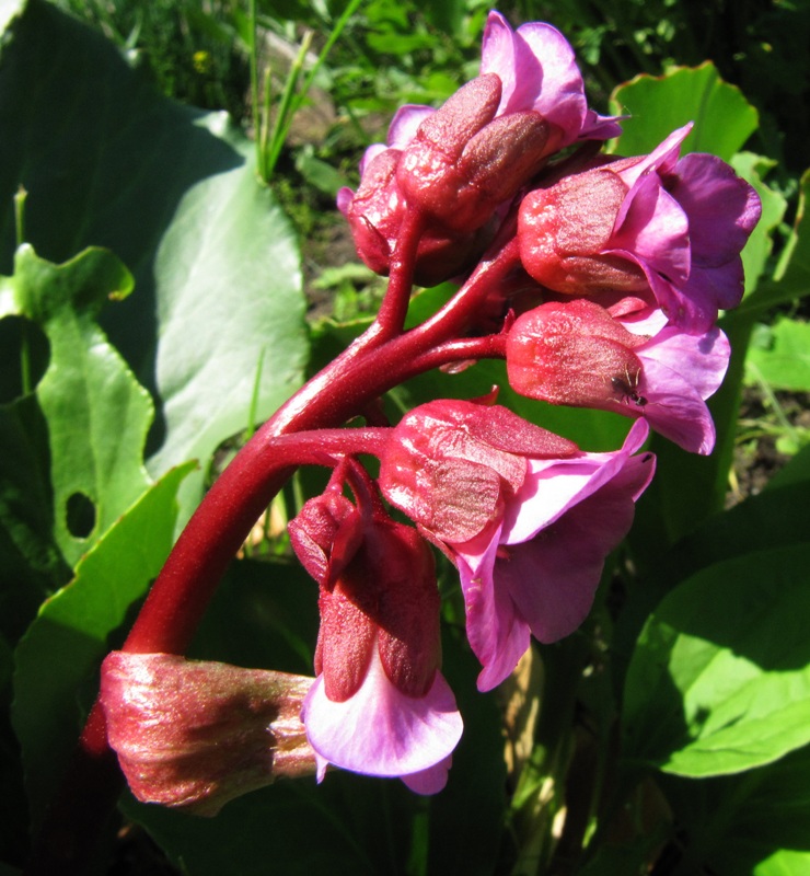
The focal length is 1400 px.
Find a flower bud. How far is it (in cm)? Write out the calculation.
Position in the image: (645, 232)
Endpoints: (518, 228), (748, 234)
Size in the image = sqrt((748 - 518)^2 + (234 - 228)^2) = 230 px
Physical size: about 1.8 cm
Distance = focal length * physical size / size in the image = 1400 * 1.8 / 230 = 11.0 cm
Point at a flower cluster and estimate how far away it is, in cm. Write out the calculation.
Position in the image: (477, 461)
Endpoints: (351, 768), (603, 122)
Size in the image = sqrt((603 - 351)^2 + (768 - 122)^2) = 693 px
Physical size: about 5.3 cm
Distance = focal length * physical size / size in the image = 1400 * 5.3 / 693 = 10.7 cm
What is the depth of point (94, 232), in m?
0.184
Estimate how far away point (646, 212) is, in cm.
10.5
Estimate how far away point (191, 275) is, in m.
0.184
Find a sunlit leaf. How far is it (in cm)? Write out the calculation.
Position in the image: (84, 634)
Endpoints: (32, 811), (189, 463)
Size in the image = sqrt((189 - 32)^2 + (811 - 463)^2) = 382 px
Physical size: about 3.8 cm
Distance = focal length * physical size / size in the image = 1400 * 3.8 / 382 = 13.9 cm
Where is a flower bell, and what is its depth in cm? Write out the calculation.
Position in the image: (375, 647)
Endpoints: (338, 472), (411, 787)
Size in the image = sqrt((411 - 338)^2 + (787 - 472)^2) = 323 px
Physical size: about 2.5 cm
Distance = focal length * physical size / size in the image = 1400 * 2.5 / 323 = 10.8 cm
